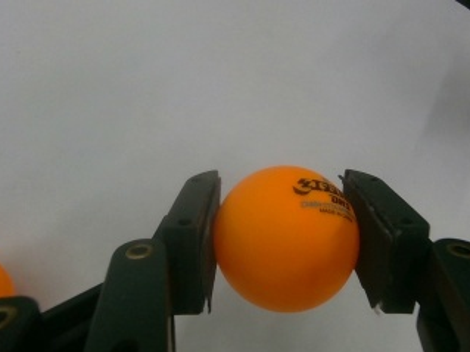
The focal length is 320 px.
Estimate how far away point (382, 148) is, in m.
0.22
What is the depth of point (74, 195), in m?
0.15
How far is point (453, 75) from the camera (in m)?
0.29
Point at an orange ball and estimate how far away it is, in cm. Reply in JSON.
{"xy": [286, 229], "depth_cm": 6.8}
